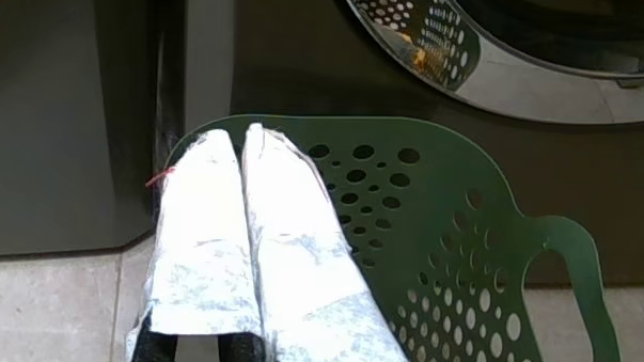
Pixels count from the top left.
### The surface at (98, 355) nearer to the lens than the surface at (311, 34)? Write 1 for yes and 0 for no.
0

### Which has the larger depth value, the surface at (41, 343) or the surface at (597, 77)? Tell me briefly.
The surface at (41, 343), by depth.

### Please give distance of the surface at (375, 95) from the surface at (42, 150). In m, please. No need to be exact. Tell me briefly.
Best guess: 0.32 metres.

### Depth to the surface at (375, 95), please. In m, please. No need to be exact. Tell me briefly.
Its depth is about 0.62 metres.

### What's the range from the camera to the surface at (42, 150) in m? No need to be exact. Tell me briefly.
I'd estimate 0.64 metres.

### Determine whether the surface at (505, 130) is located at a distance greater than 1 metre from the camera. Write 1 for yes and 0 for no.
0

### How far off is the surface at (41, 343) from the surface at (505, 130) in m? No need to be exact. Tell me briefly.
That's roughly 0.53 metres.

